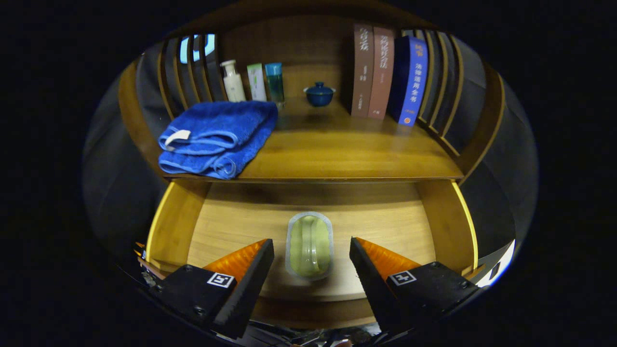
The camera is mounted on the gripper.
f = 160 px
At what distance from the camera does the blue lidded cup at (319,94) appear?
About 29.8cm.
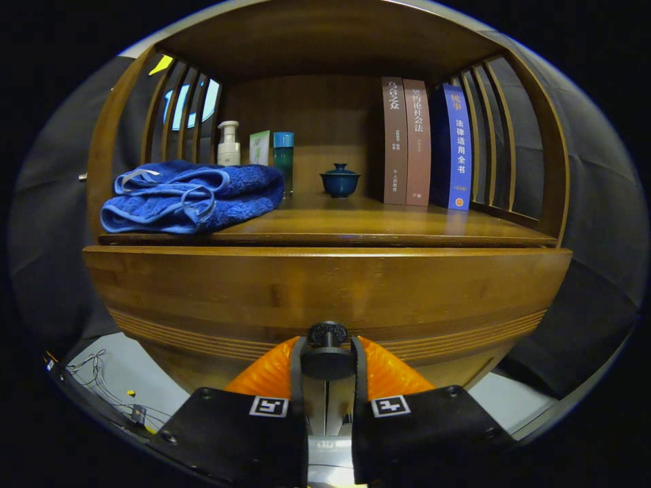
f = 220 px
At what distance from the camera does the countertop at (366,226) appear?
About 16.8cm.
